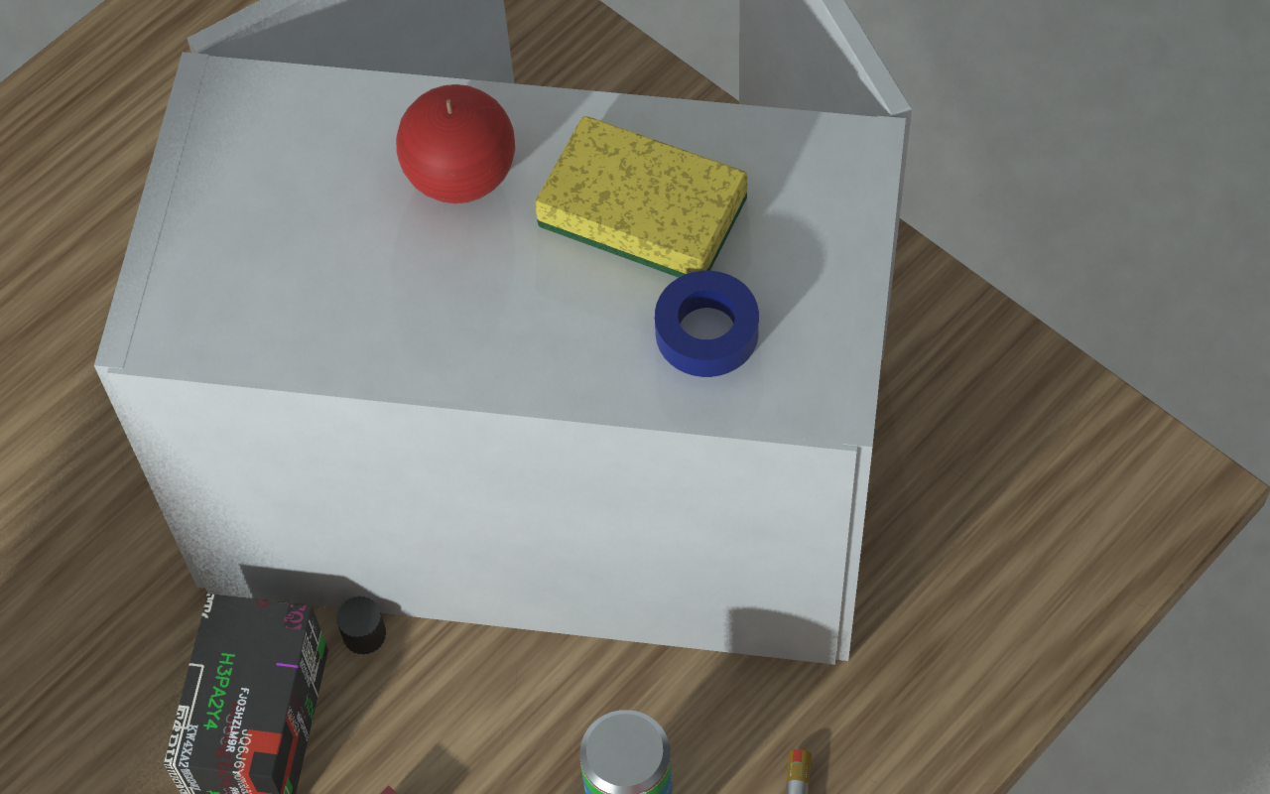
The estimated length of the sponge seen at x=641, y=198 is 0.11m.
When the cap seen at x=361, y=625 and the roll of tape seen at x=701, y=296 are compared by camera distance, the farther is the cap.
The breadth of the roll of tape seen at x=701, y=296 is about 0.06m.
